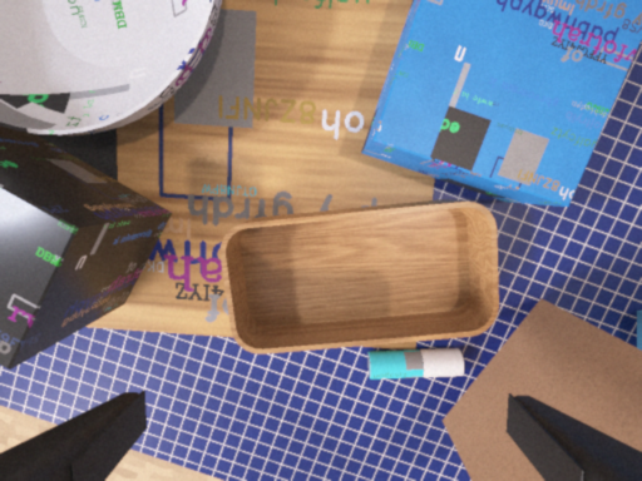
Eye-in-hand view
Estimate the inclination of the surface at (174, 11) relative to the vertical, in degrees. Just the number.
62
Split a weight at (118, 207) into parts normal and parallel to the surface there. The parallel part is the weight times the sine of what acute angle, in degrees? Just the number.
90
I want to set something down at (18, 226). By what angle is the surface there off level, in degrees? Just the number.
0
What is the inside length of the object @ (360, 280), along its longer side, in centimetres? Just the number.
12.2
